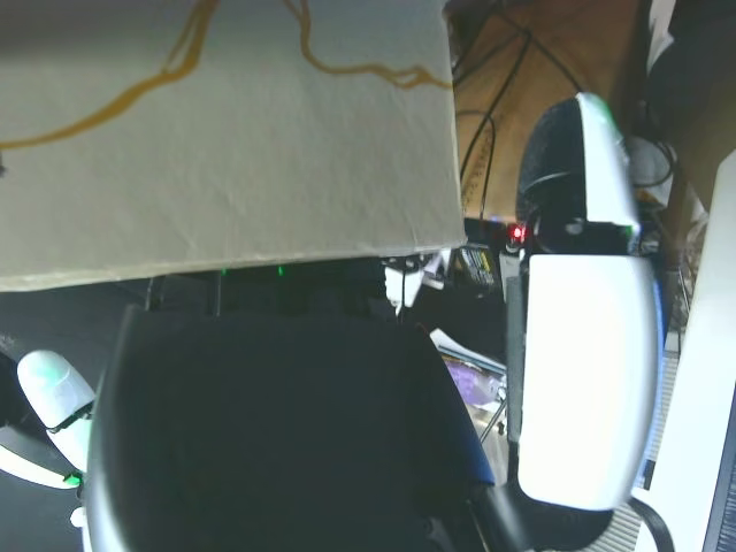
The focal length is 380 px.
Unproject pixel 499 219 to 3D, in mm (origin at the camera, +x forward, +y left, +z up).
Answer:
(531, -167, 117)

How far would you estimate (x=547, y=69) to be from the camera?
56.2 cm

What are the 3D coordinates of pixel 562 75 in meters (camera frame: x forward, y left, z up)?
(0.555, -0.271, 0.337)

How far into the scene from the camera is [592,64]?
0.55 meters

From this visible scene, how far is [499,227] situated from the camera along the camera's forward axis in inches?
21.02

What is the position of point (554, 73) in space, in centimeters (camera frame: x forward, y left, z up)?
(55.8, -26.0, 34.2)

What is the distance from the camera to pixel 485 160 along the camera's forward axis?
1.841 feet

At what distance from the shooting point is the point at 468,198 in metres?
0.56

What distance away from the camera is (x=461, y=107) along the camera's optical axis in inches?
24.36

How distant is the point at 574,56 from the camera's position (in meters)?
0.55

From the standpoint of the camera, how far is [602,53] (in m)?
0.55

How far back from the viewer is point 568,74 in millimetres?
553
